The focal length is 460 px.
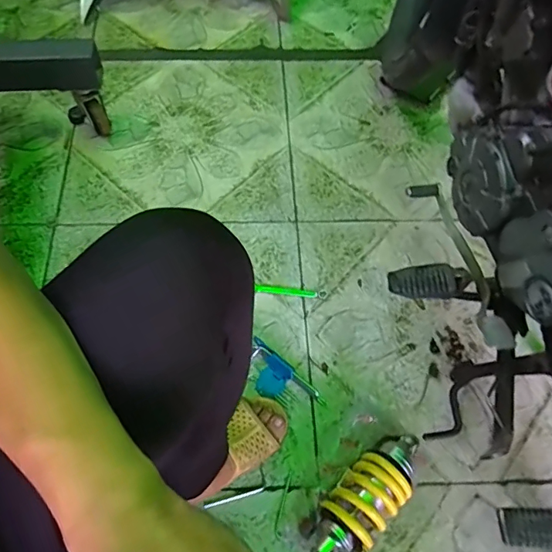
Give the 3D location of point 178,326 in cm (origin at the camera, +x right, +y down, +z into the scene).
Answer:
(-7.4, 3.8, 34.7)

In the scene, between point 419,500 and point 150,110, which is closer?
point 419,500

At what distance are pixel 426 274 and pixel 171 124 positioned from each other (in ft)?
2.368

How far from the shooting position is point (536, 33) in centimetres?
54.3

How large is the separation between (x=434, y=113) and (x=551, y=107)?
61.0cm

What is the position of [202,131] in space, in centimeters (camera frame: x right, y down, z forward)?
(-17.4, -34.1, 106.7)

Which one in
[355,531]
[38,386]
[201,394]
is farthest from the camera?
[355,531]

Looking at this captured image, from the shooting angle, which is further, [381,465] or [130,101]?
[130,101]

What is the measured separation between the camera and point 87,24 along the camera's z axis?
1.196 m

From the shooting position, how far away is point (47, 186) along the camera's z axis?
0.964m

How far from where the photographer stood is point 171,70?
1.128 meters

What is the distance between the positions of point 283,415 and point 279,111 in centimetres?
70.6

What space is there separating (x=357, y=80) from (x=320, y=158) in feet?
0.896

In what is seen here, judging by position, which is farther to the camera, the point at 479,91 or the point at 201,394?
the point at 479,91

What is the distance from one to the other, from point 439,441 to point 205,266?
0.600 meters

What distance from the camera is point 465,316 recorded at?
0.905 metres

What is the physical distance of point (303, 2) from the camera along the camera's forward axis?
1.293 metres

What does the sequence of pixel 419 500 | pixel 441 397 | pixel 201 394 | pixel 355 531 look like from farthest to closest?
pixel 441 397, pixel 419 500, pixel 355 531, pixel 201 394

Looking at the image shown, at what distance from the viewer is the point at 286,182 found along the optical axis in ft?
3.335

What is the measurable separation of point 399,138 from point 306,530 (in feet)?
2.753

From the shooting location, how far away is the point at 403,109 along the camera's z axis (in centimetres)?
113.3

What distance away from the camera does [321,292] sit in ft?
2.963

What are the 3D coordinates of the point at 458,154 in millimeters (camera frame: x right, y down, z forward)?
(259, -174, 668)
